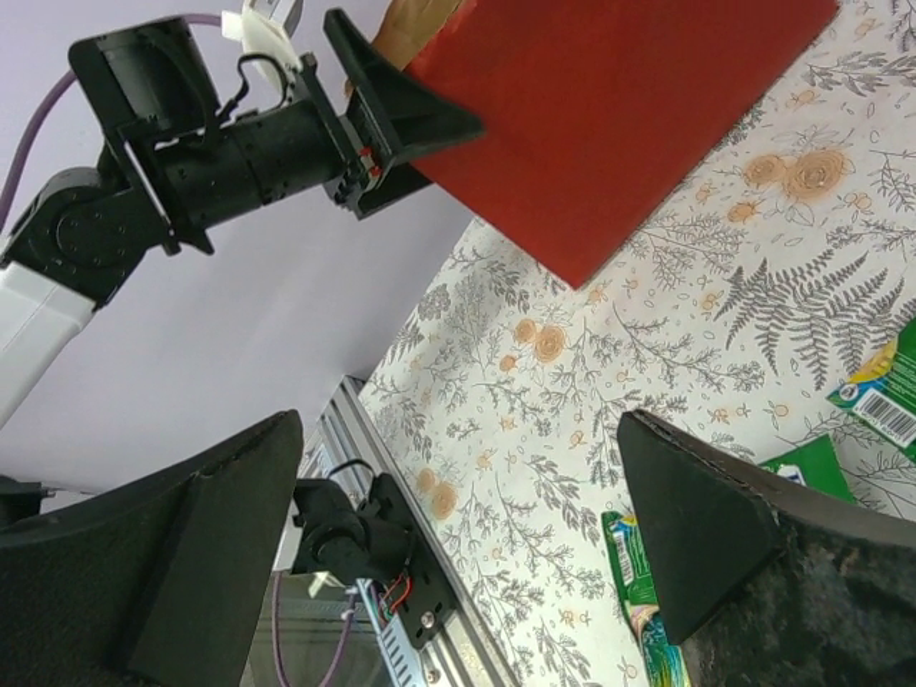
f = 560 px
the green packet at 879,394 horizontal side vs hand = right
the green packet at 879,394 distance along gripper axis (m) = 0.113
